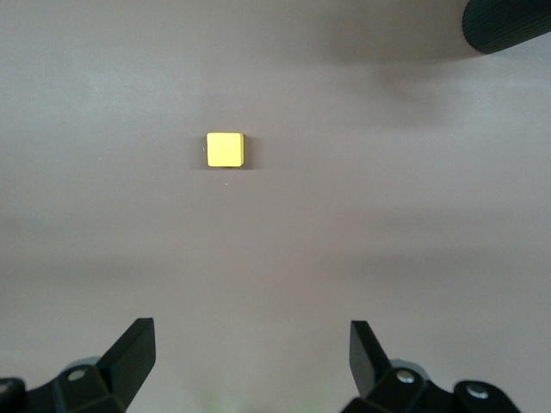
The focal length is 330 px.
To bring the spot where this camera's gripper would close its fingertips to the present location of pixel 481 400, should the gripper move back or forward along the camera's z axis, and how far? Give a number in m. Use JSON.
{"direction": "back", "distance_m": 0.072}

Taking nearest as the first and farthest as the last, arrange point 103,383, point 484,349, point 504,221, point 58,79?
point 103,383
point 58,79
point 504,221
point 484,349

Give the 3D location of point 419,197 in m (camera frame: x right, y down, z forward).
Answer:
(0.240, -0.018, 0.561)

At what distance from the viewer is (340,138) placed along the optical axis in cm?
54.1

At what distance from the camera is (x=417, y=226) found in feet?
1.88

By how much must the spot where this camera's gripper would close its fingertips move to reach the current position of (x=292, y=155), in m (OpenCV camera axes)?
(0.035, -0.146, 0.383)

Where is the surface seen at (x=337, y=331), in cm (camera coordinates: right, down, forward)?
(11.1, 22.8, 61.2)

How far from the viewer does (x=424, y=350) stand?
2.035 ft

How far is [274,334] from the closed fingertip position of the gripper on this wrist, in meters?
0.48

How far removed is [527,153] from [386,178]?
0.24 m

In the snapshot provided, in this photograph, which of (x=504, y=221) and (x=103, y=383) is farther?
(x=504, y=221)

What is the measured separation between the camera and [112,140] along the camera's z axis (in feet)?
1.77

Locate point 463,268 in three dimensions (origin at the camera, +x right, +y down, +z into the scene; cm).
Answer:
(33.0, 10.9, 58.8)

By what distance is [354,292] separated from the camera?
0.60m

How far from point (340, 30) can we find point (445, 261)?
0.42 meters

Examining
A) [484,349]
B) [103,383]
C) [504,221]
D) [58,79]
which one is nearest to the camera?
[103,383]

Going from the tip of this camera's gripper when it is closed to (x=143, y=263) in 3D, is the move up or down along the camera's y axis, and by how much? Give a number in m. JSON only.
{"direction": "down", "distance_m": 0.039}

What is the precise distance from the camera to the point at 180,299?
59.9 centimetres

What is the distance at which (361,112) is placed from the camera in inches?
20.99

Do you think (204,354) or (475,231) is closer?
(475,231)

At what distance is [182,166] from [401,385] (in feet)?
1.66

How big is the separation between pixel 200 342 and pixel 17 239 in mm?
367

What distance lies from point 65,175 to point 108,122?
0.391 feet

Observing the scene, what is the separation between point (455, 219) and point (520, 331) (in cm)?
25.8

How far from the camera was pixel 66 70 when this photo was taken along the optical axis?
20.40 inches

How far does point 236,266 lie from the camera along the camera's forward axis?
58.6 cm

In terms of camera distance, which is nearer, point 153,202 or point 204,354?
point 153,202
